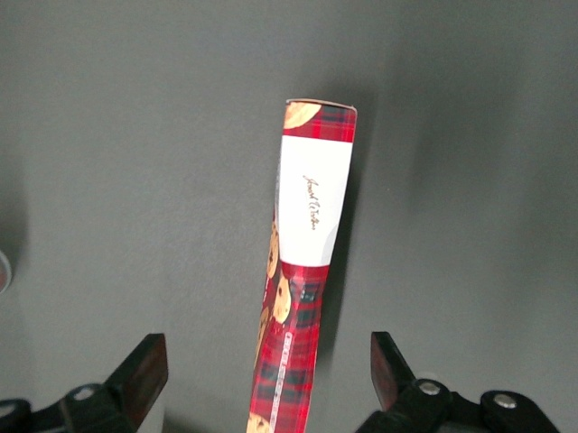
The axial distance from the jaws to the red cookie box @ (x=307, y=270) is 4 centimeters.
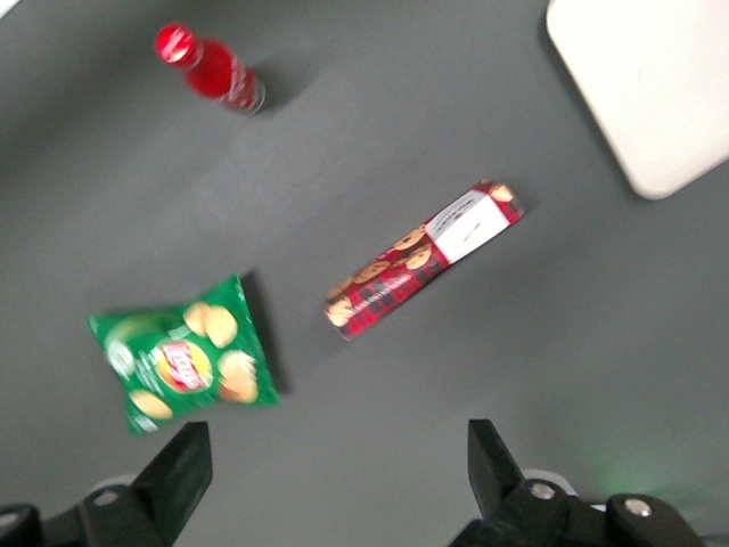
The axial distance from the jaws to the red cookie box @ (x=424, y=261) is 37 centimeters.
